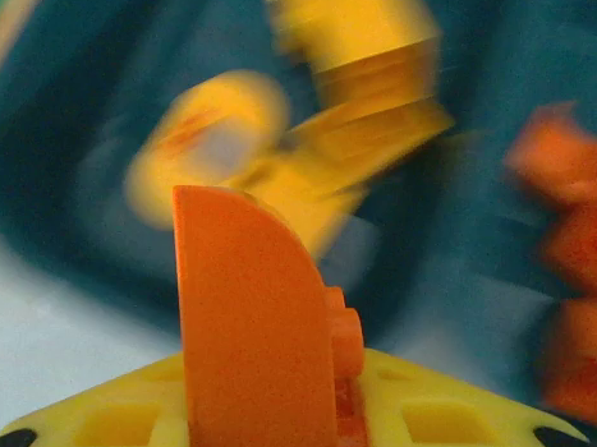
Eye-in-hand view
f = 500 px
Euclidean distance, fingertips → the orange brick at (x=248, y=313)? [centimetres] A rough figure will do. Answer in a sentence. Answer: From the end effector fingertips to the orange brick at (x=248, y=313) it is 3 centimetres.
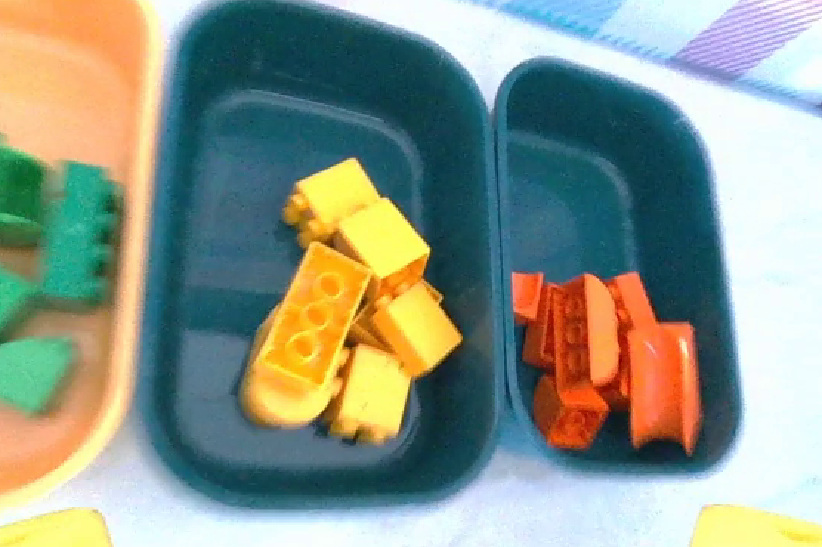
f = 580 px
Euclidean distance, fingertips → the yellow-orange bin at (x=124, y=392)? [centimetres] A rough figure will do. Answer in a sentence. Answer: From the end effector fingertips to the yellow-orange bin at (x=124, y=392) it is 16 centimetres.
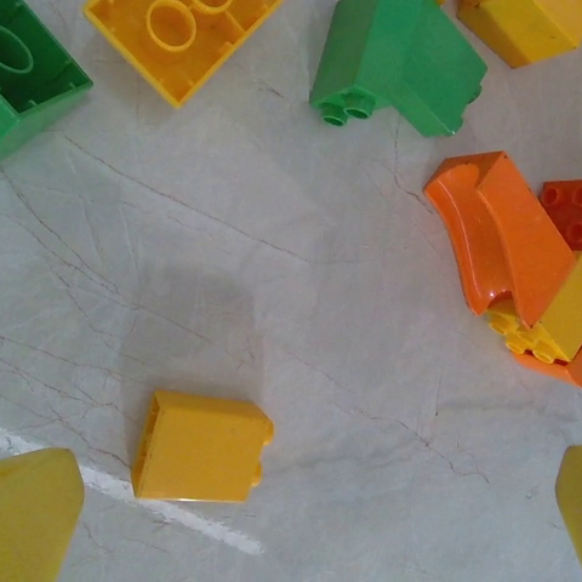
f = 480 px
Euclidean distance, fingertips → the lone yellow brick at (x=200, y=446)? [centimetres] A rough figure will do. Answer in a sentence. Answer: From the end effector fingertips to the lone yellow brick at (x=200, y=446) it is 7 centimetres.
